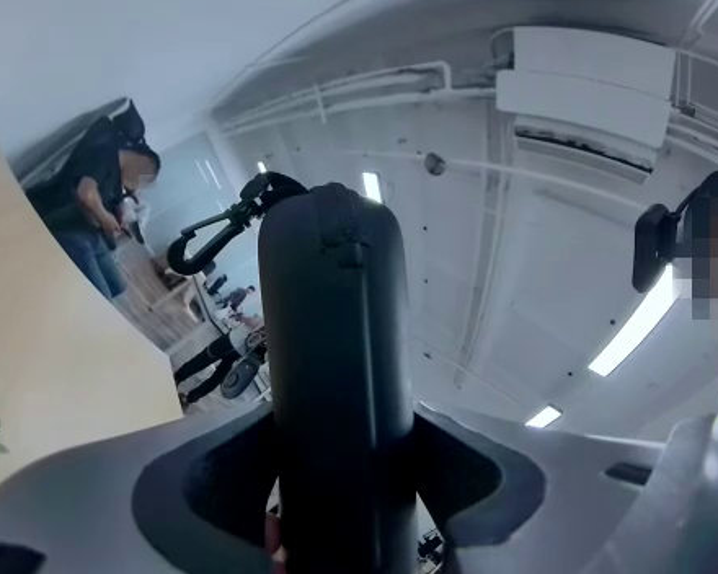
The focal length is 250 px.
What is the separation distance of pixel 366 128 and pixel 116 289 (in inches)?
127.47

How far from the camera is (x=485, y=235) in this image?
8.173 feet

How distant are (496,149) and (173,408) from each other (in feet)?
8.659

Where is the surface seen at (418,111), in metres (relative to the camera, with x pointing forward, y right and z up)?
(2.302, 0.669, 1.880)

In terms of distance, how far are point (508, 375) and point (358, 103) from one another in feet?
13.227

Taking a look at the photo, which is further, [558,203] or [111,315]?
[558,203]

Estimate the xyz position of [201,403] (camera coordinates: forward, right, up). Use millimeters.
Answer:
(2196, -1659, -1266)

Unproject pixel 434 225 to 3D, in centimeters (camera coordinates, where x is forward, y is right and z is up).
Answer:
(315.2, 100.5, 80.2)

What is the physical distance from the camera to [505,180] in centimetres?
199.5

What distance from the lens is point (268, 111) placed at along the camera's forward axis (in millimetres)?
2669

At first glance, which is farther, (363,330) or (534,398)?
(534,398)

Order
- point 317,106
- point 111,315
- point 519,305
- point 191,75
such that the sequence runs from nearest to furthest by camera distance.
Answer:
point 111,315, point 191,75, point 317,106, point 519,305

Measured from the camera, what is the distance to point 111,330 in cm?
48.2

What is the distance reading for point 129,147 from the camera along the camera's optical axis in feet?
2.978

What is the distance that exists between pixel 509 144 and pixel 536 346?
7.886 ft

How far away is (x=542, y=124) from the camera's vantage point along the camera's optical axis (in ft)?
3.737

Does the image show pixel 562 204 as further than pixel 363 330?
Yes

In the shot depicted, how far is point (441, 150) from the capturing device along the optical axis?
2.423 m

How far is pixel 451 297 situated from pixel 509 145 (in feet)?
7.578

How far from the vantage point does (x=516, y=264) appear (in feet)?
8.151

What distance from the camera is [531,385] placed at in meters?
3.115

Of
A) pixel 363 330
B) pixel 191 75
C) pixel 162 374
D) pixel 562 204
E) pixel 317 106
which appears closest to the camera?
pixel 363 330

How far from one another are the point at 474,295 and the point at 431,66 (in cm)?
263.5
